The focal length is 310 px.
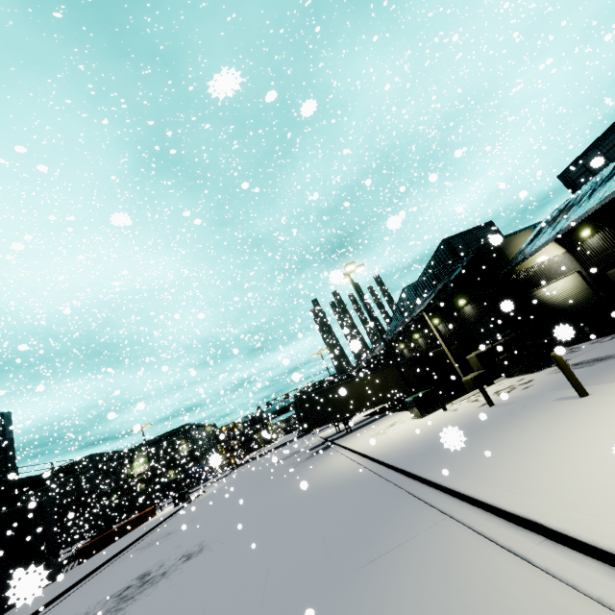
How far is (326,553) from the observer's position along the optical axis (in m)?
6.44

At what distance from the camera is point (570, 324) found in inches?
787

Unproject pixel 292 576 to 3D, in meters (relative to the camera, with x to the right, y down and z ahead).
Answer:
(-0.30, 5.38, 6.16)

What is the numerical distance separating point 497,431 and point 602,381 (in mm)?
3640

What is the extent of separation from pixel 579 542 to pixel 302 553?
5.72 m

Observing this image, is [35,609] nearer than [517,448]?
No

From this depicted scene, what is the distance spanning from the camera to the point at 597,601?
112 inches

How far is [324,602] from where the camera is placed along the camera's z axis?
482cm

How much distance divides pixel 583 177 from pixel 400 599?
29.0 metres

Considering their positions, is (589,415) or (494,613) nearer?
(494,613)

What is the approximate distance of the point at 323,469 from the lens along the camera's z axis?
16234mm

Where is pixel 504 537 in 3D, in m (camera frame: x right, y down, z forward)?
(2.72, 3.18, 4.25)

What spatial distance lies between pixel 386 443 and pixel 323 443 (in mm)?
17945

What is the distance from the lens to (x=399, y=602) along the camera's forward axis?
4043mm

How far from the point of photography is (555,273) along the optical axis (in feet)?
69.3

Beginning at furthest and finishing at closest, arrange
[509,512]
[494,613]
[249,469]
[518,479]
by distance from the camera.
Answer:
[249,469], [518,479], [509,512], [494,613]

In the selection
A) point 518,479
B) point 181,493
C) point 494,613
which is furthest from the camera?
point 181,493

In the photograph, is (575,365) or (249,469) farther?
(249,469)

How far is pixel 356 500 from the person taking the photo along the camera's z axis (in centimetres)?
895

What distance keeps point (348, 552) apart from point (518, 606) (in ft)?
11.9

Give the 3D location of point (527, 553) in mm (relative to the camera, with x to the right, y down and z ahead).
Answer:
(2675, 3003, 3746)

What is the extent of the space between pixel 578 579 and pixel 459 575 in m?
1.44

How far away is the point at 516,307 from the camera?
65.8 ft
